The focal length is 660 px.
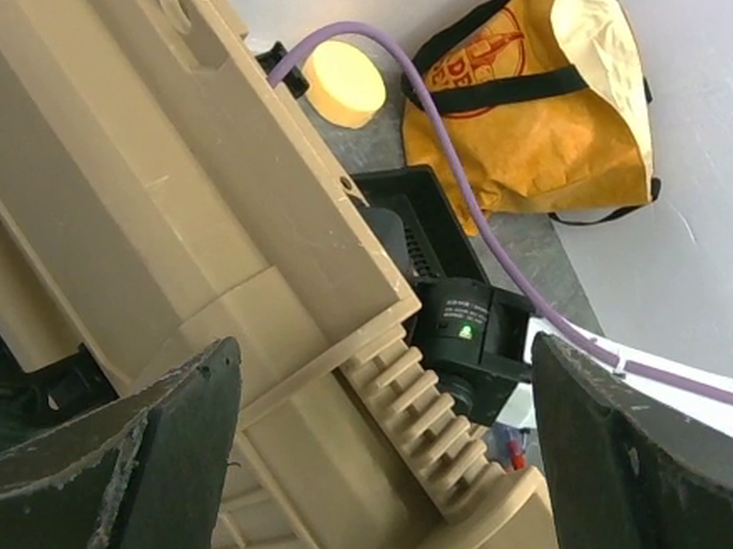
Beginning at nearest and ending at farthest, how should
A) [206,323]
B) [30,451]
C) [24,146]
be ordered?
1. [30,451]
2. [206,323]
3. [24,146]

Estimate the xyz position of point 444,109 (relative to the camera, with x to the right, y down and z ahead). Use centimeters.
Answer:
(10.0, -21.1, 83.5)

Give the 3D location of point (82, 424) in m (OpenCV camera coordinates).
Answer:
(-0.041, 0.022, 0.096)

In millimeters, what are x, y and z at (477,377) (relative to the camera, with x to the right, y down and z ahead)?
(64, 59, 375)

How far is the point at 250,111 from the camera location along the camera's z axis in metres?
0.174

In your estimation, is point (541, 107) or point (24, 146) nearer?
point (24, 146)

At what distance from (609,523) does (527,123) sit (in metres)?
0.744

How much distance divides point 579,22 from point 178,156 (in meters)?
0.727

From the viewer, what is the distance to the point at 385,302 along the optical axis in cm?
17.0

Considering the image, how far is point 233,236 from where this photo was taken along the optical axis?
182 millimetres

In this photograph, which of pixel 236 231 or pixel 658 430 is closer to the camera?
pixel 658 430

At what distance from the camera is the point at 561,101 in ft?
2.535

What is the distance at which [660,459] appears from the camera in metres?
0.078

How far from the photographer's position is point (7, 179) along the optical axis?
221 mm

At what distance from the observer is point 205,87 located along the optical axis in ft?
0.585

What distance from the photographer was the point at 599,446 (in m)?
0.098

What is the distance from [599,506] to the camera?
0.325 feet

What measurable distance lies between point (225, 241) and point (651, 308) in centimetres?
88.1

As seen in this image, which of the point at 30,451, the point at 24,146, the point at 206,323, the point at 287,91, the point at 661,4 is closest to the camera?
the point at 30,451

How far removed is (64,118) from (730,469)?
176mm

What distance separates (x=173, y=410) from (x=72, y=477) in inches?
1.20

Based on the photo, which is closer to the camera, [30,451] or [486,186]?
[30,451]

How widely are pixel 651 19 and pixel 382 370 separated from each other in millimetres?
922
